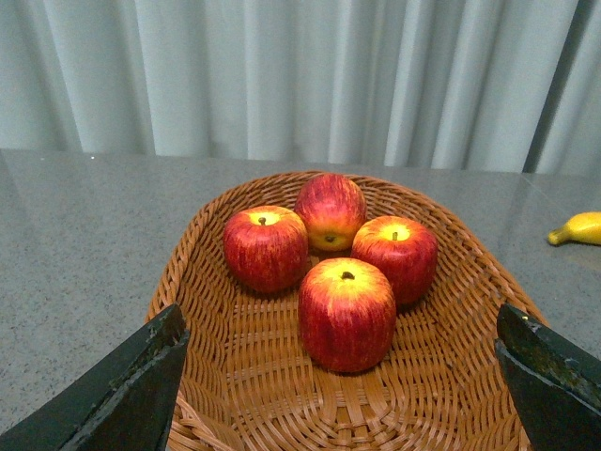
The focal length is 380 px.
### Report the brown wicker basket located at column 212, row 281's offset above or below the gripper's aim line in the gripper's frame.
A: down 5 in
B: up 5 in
A: down 5 in

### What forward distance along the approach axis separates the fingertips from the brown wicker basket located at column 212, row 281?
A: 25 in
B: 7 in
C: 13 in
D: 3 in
B: 7 in

